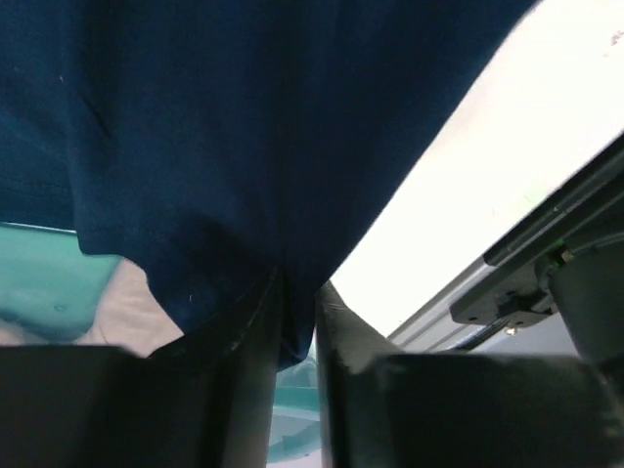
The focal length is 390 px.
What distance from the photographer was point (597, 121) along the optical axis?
0.480 feet

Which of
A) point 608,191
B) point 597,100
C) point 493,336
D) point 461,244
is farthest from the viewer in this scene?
point 493,336

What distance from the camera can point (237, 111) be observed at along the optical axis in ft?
0.433

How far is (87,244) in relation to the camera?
180 mm

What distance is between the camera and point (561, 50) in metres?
0.123

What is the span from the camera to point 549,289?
0.224 metres

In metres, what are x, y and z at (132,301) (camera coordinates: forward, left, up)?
(0.222, 0.105, -0.039)

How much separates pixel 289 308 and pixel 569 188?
5.51 inches

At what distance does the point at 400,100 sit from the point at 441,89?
0.013 meters

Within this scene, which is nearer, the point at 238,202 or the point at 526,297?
the point at 238,202

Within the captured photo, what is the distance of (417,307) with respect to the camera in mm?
277

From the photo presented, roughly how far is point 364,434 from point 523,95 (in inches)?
5.65

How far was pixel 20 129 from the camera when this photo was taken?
0.455ft

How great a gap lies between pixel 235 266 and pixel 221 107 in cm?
6.9

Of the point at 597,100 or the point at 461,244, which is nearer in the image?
the point at 597,100

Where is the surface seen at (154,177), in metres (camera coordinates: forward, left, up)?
(0.154, 0.063, 0.023)

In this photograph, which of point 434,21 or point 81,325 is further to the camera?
point 81,325

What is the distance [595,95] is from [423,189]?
2.73 inches

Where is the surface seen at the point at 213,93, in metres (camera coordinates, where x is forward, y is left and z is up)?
(0.128, 0.033, 0.047)

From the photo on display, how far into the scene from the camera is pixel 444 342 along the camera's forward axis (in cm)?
32.2

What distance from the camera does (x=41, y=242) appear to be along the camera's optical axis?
19.4cm

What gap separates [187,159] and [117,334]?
0.147 metres

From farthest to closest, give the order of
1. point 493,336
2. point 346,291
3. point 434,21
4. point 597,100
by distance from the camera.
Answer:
point 493,336 > point 346,291 > point 597,100 > point 434,21
